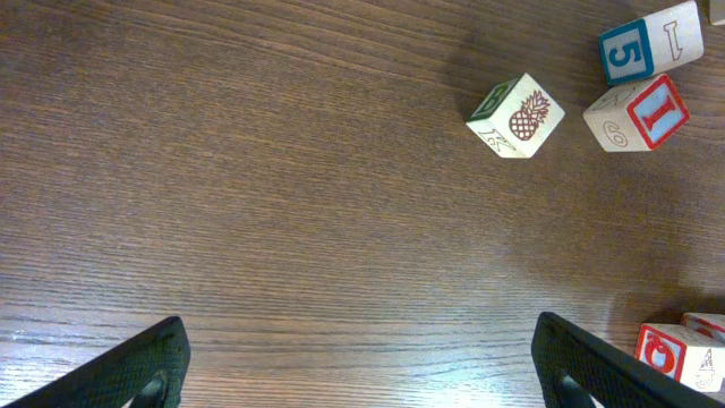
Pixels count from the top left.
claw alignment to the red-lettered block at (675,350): right 7 in, down 4 in
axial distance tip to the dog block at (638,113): 5 in
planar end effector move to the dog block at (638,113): right 6 in, up 1 in
